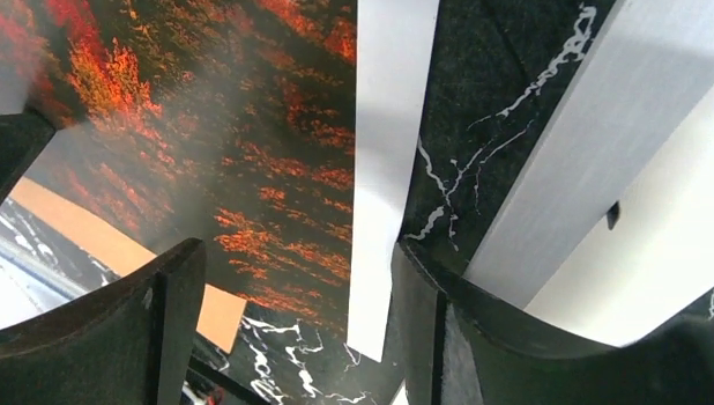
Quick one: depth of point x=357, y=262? About 16.8 cm.
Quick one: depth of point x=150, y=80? About 15.1 cm.
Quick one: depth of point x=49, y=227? About 33.8 cm.
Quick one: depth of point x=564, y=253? About 12.0 cm.
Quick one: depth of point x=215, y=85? About 13.8 cm.
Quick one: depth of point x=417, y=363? About 11.7 cm.
